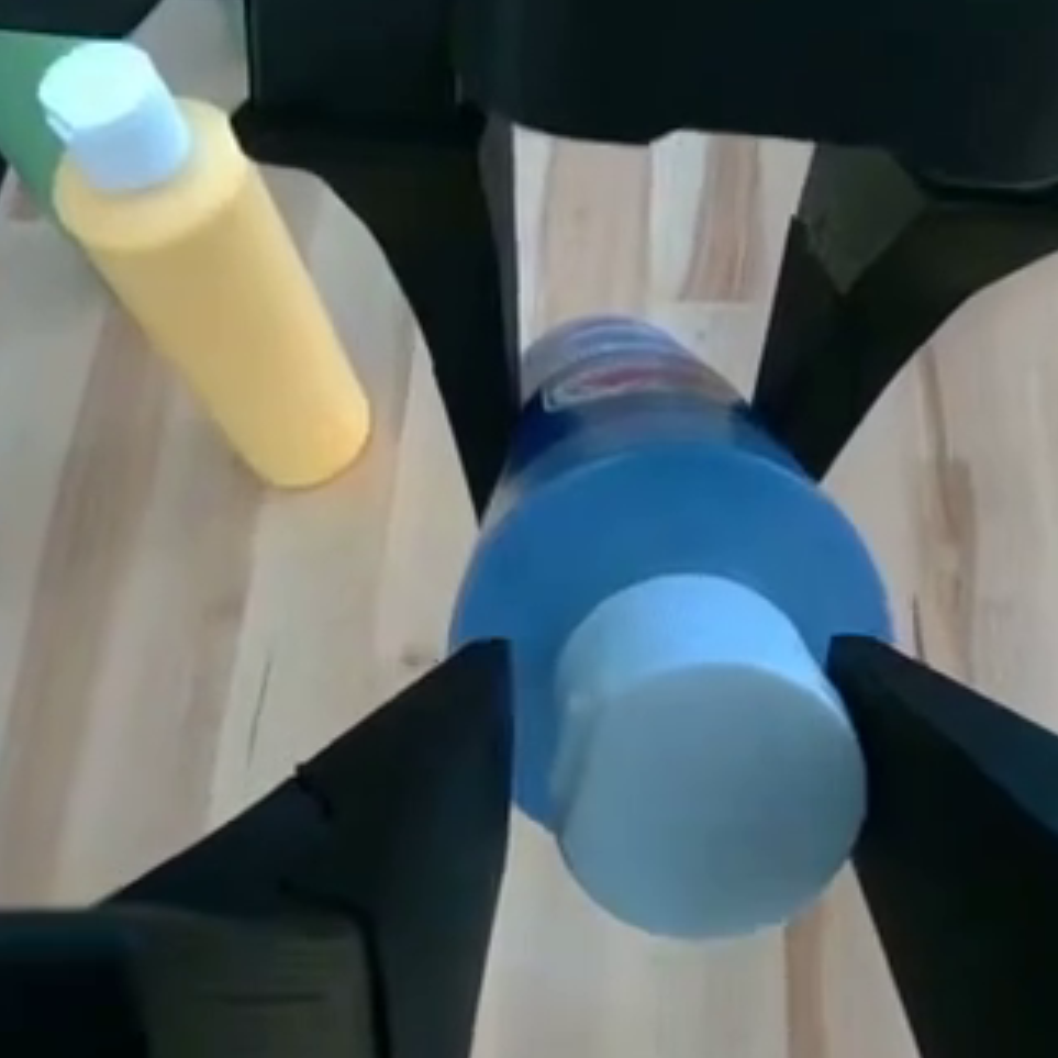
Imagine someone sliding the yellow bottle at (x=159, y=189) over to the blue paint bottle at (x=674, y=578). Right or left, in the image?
right
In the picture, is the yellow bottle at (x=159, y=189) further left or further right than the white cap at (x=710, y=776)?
left
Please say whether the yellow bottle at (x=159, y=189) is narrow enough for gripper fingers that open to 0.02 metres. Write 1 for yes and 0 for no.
0
